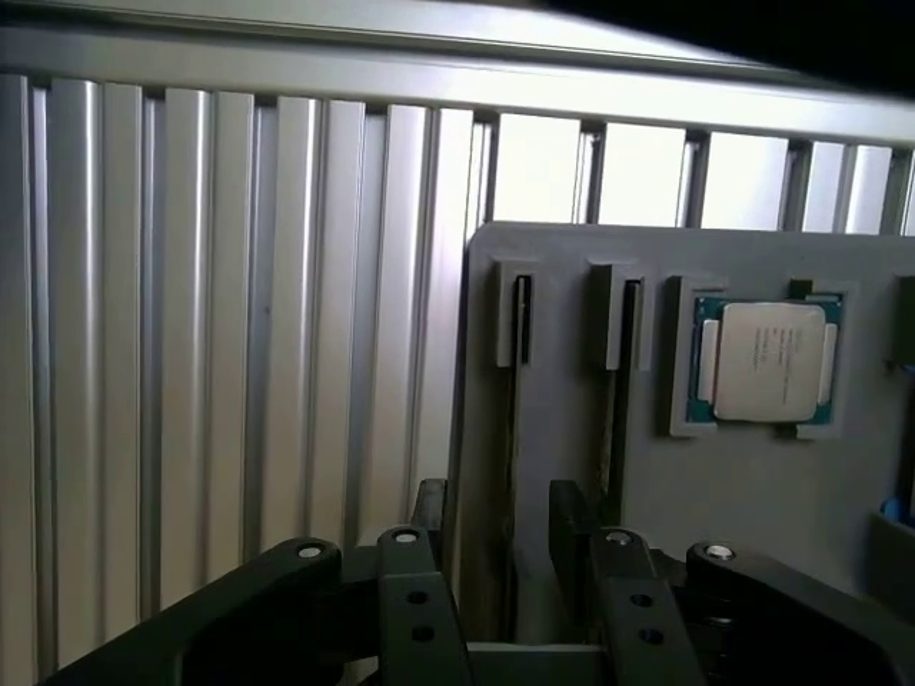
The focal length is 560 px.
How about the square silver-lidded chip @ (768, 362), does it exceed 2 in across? no
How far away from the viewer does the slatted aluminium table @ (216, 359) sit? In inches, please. About 8 in from the camera.
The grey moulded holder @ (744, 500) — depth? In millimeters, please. The grey moulded holder @ (744, 500) sits about 218 mm away.
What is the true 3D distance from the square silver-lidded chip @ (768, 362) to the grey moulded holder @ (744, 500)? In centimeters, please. My estimate is 6 cm.
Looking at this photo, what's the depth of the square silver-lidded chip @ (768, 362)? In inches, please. 8 in from the camera.
